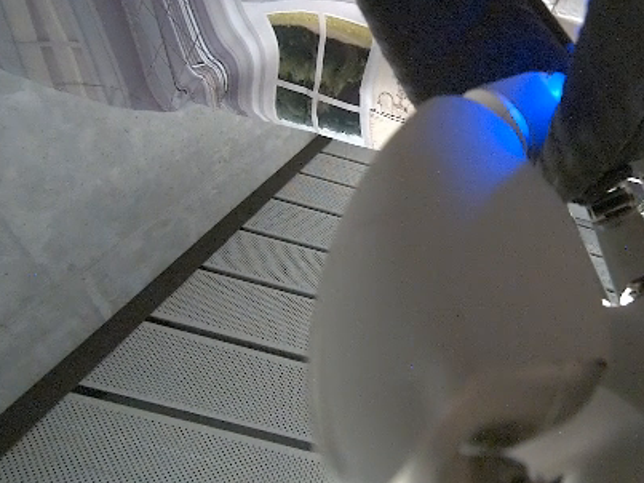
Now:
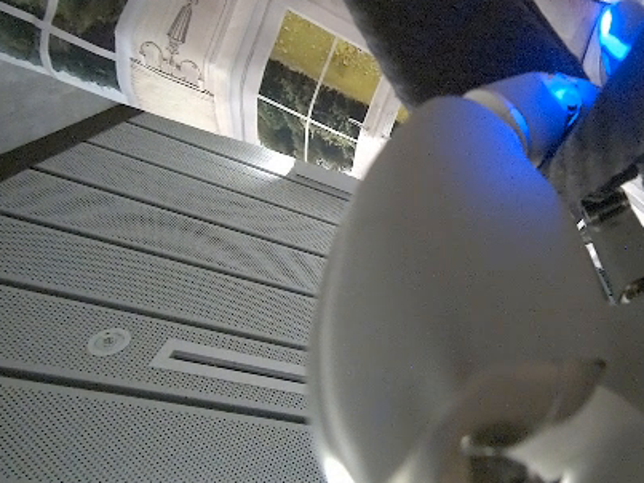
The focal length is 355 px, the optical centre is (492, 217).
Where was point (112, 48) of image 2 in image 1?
[358, 103]
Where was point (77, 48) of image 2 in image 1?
[335, 108]
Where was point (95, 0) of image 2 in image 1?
[345, 66]
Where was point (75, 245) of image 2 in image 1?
[307, 255]
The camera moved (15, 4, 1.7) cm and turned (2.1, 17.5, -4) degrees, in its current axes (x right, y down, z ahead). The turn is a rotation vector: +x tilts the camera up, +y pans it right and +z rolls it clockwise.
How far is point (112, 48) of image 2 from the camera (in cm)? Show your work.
Same point in image 1: (358, 103)
Lens distortion: small, but non-square pixels can throw off triangulation
Depth by eye ≈ 51.2 cm
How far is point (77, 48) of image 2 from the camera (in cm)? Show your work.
Same point in image 1: (335, 108)
Lens distortion: small, but non-square pixels can throw off triangulation
Depth by eye ≈ 50.9 cm
